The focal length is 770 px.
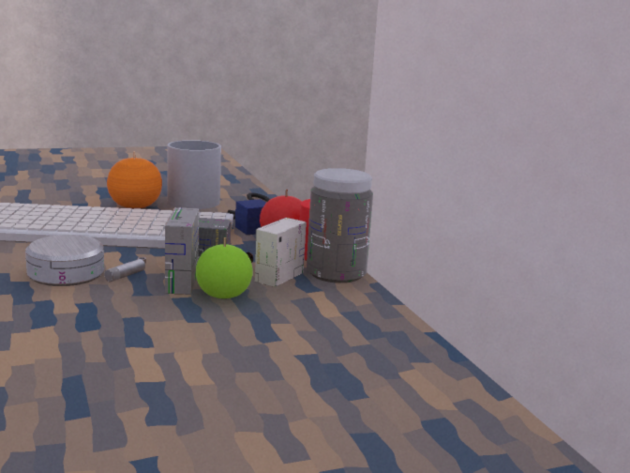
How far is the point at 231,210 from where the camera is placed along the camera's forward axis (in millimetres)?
1133

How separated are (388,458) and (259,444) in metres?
0.095

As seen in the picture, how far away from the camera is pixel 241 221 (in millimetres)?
1055

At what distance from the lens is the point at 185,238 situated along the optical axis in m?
0.811

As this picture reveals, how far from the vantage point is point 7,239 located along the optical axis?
96.0 cm

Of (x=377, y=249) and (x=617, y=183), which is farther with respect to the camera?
(x=377, y=249)

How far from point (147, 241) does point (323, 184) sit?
253 mm

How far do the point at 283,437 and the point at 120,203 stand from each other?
63.1 centimetres

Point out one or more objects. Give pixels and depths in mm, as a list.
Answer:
- keyboard [66,221]: 1000 mm
- battery [125,270]: 861 mm
- box [181,251]: 815 mm

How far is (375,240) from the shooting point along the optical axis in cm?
174.9

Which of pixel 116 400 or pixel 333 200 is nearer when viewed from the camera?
pixel 116 400

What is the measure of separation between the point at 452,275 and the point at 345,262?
0.600 metres

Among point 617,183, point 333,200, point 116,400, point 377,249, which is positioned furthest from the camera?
point 377,249

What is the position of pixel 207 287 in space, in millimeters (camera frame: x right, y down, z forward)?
(-113, 54, 805)

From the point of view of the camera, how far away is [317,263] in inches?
34.97

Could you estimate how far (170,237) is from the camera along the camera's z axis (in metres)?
0.810

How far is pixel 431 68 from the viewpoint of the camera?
57.81 inches

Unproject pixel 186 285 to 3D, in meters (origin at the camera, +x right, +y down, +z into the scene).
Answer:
(-0.140, 0.053, 0.827)
